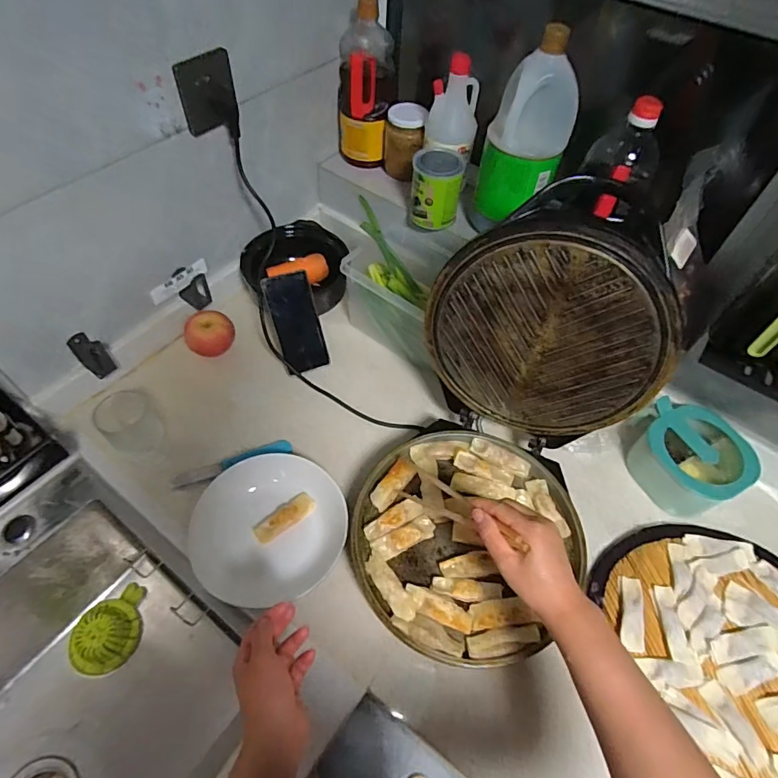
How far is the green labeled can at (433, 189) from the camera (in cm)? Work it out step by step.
Edges: (440, 149), (433, 231)
Real size ≈ 14.0 cm
Size in pixels = √((440 - 433)² + (231 - 149)²) = 82 px
Focal length ≈ 480 px
Depth = focal length × real size / size in pixels = 480 × 14.0 / 82 = 82.0 cm
